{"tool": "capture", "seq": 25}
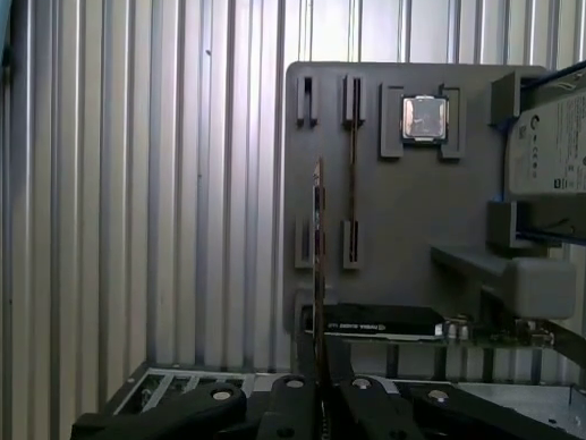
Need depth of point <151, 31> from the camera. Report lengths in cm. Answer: The depth is 35.0 cm.
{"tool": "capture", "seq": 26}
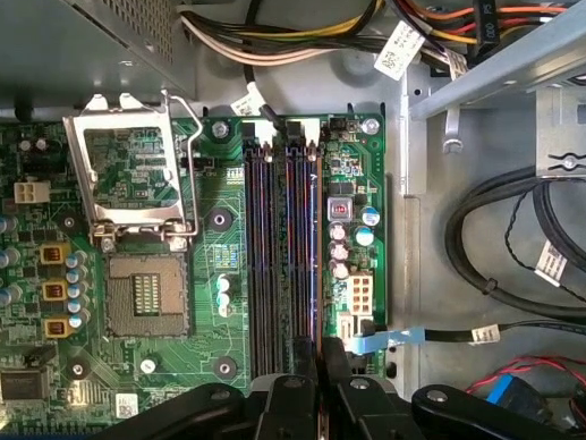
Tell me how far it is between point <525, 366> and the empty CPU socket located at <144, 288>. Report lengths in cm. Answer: Somewhere around 18.0 cm.
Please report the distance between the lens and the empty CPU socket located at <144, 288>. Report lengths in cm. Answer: Its depth is about 22.2 cm.
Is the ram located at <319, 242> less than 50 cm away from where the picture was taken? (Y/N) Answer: Y
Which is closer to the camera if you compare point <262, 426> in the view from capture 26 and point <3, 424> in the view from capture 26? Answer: I'd say point <262, 426> in the view from capture 26.
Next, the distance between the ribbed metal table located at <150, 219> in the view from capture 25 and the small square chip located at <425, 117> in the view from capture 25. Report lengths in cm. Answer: It comes to 22.8 cm.
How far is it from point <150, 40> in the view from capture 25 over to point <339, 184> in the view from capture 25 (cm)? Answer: About 18.9 cm, straight-line.
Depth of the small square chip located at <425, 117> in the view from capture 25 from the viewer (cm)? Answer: Close to 33.6 cm.
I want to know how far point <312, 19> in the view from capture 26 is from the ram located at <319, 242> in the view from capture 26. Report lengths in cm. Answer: About 11.0 cm, straight-line.
